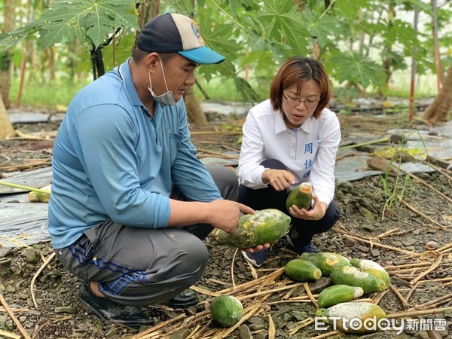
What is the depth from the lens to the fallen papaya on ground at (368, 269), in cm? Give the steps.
Edge pixels: (352, 258), (389, 285)
Physical span across the view ≈ 21.4 cm
Span in pixels = √((389 - 352)² + (285 - 258)²) = 46 px
Focal length ≈ 560 px
Depth = focal length · physical span / span in pixels = 560 · 21.4 / 46 = 260.5 cm
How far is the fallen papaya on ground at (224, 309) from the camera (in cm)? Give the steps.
Edge pixels: (210, 311), (243, 311)
Physical span across the view ≈ 13.6 cm
Span in pixels = 243 - 210 = 33 px
Depth = focal length · physical span / span in pixels = 560 · 13.6 / 33 = 230.8 cm
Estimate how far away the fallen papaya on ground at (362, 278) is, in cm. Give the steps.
Edge pixels: (331, 272), (386, 288)
Physical span across the view ≈ 25.7 cm
Span in pixels = √((386 - 331)² + (288 - 272)²) = 57 px
Depth = focal length · physical span / span in pixels = 560 · 25.7 / 57 = 252.5 cm
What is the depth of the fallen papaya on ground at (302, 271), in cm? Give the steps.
Edge pixels: (284, 268), (321, 273)
Physical span across the view ≈ 17.9 cm
Span in pixels = √((321 - 284)² + (273 - 268)²) = 37 px
Depth = focal length · physical span / span in pixels = 560 · 17.9 / 37 = 270.9 cm
